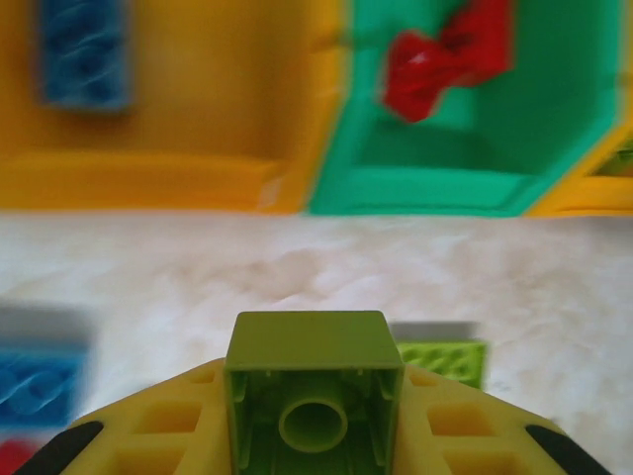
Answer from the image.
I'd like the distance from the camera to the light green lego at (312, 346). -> 2.9 inches
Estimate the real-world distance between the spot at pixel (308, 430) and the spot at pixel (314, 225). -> 5.4 inches
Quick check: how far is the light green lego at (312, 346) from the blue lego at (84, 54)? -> 5.9 inches
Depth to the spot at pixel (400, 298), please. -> 8.8 inches
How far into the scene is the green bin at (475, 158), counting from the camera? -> 8.7 inches
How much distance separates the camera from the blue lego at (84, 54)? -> 6.0 inches
